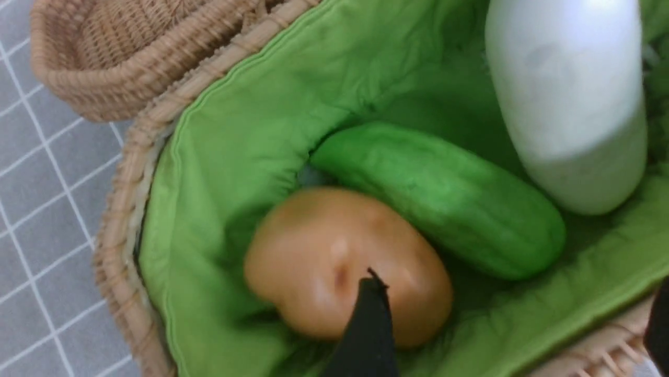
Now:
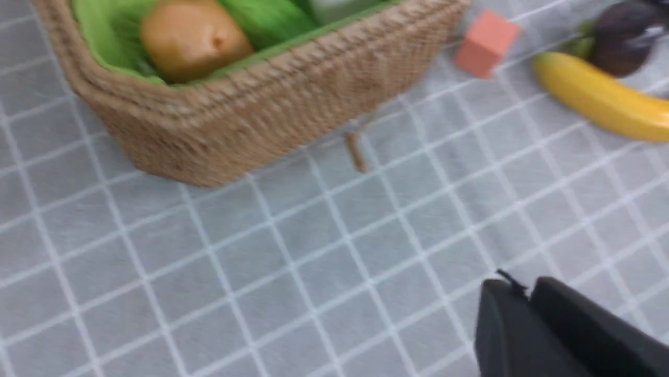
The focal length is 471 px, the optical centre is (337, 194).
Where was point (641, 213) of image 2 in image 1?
out of view
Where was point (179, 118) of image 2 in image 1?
out of view
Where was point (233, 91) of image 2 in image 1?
out of view
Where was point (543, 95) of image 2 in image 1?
out of view
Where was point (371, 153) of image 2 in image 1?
hidden
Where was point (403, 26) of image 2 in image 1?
out of view
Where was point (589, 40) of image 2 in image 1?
out of view
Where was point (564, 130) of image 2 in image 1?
out of view
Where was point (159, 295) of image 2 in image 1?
out of view
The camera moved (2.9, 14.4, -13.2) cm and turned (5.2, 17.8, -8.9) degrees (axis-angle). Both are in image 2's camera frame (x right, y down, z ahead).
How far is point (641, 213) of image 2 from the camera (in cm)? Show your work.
Match in image 1: out of view, so can't triangulate
Depth by eye ~ 42.4 cm
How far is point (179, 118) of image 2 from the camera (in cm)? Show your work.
Match in image 1: out of view, so can't triangulate
Depth by eye ~ 24.9 cm
